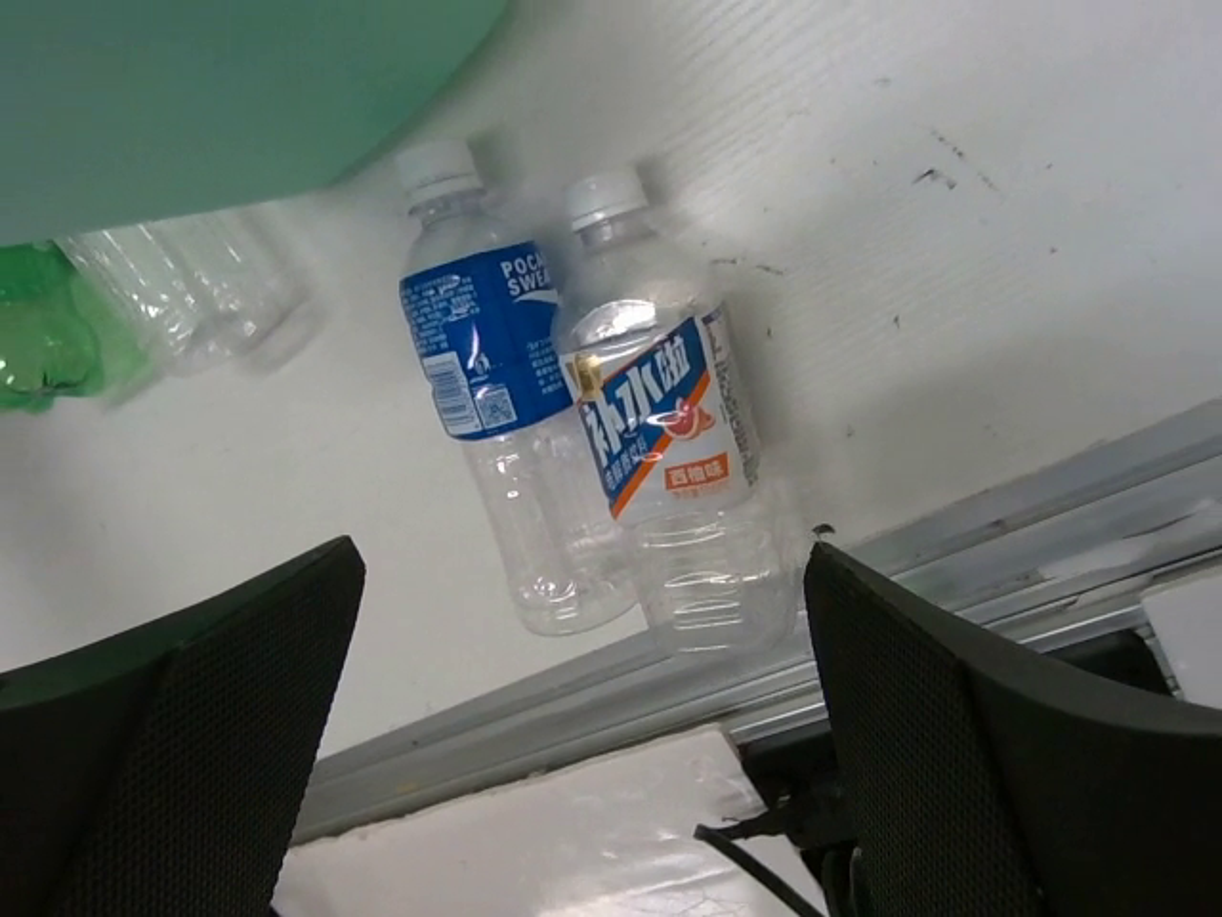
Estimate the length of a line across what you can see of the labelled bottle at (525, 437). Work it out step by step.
Physical size ≈ 20.9 cm
Edge pixels: (427, 143), (589, 629)
Size in the image = √((589 - 427)² + (629 - 143)²) = 512 px
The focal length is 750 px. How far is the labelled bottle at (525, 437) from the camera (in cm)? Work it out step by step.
Distance = focal length × physical size / size in the image = 750 × 20.9 / 512 = 30.6 cm
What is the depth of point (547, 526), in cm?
34.3
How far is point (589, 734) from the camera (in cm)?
43.5
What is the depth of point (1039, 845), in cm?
6.6
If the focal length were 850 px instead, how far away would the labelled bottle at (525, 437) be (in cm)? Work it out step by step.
Distance = focal length × physical size / size in the image = 850 × 20.9 / 512 = 34.7 cm
